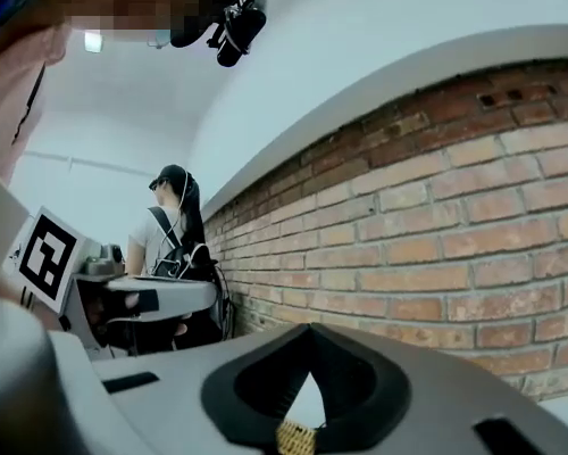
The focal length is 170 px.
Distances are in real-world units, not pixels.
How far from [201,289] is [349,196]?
0.397 metres

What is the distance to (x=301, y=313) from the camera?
0.490 m

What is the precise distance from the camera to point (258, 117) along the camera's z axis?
23.07 inches

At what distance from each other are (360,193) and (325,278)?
242 mm

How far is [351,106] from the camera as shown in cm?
34.9

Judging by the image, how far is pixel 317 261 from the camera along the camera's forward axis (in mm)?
473

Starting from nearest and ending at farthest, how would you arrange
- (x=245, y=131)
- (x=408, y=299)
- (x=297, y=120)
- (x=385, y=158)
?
(x=408, y=299) < (x=385, y=158) < (x=297, y=120) < (x=245, y=131)

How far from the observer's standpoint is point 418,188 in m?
0.292

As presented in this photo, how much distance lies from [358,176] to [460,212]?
25.2cm

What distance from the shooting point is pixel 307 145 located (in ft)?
1.662

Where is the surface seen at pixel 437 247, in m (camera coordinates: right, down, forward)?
(0.291, 0.034, 0.248)

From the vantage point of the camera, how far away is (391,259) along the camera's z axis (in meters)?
0.317

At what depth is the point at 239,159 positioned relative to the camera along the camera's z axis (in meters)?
0.651

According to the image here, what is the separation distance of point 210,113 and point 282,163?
1.449m

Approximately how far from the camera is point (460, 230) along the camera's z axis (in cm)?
21.9

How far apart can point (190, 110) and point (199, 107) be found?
0.153m

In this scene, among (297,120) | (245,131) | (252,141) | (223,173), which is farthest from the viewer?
(223,173)

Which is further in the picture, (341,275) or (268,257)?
(268,257)

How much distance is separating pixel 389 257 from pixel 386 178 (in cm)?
18.5

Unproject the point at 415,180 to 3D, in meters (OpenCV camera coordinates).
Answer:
(0.276, -0.107, 0.299)

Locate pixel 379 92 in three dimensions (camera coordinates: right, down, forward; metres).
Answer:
(0.203, -0.310, 0.297)

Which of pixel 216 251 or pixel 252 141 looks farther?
pixel 216 251
